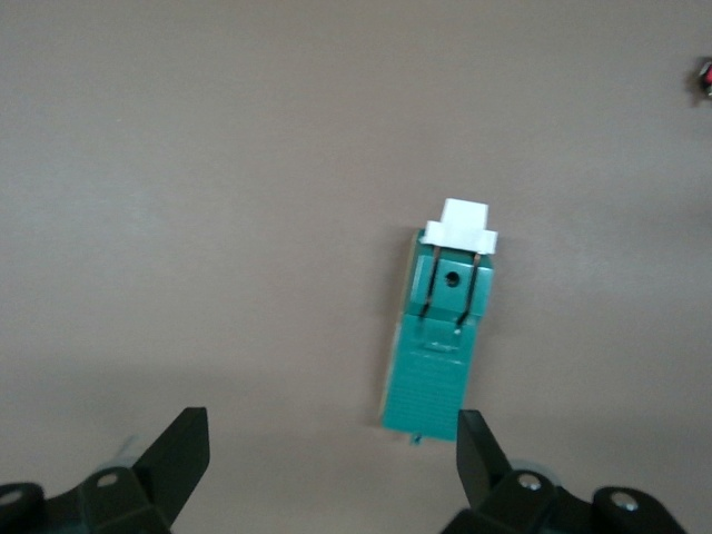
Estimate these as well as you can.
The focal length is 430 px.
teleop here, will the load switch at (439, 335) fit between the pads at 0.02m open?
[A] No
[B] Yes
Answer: [A] No
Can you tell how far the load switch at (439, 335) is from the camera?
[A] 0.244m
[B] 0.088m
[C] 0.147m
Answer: [A] 0.244m
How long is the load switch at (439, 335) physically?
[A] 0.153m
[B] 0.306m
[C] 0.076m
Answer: [A] 0.153m
